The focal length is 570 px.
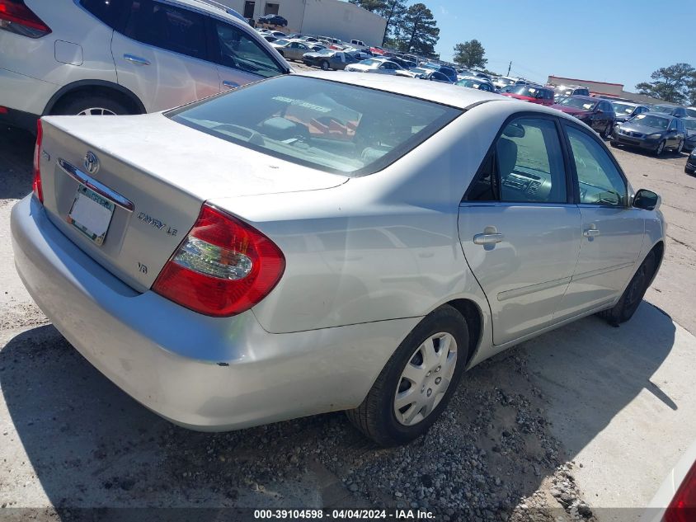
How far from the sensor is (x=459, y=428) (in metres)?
2.97

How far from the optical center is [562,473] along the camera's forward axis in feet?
9.29

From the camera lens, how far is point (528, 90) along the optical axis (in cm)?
2128

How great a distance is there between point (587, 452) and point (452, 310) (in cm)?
122

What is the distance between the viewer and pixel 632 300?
190 inches

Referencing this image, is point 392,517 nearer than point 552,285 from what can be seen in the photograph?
Yes

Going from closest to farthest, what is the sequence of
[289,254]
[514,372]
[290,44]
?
[289,254], [514,372], [290,44]

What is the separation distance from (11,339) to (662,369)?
4317 millimetres

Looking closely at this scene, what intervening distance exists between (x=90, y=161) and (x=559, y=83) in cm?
7569

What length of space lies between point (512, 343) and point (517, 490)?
0.90 metres

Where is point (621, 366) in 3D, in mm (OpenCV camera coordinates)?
(1988, 768, 4131)

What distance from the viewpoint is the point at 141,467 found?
230cm

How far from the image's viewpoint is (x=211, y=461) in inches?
94.6

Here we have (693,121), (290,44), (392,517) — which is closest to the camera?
(392,517)

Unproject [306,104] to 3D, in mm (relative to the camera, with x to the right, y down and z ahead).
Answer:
(-220, -829, 3008)

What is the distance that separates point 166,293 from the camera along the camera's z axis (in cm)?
195

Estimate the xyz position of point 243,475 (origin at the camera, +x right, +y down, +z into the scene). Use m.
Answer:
(-0.43, 0.89, 2.37)

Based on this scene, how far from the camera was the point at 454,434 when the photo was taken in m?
2.92

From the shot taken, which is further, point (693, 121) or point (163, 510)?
point (693, 121)

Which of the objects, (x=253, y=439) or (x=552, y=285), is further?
(x=552, y=285)

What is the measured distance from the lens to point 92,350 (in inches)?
84.9

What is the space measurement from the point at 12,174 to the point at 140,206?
408 cm

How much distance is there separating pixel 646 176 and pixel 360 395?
1584cm
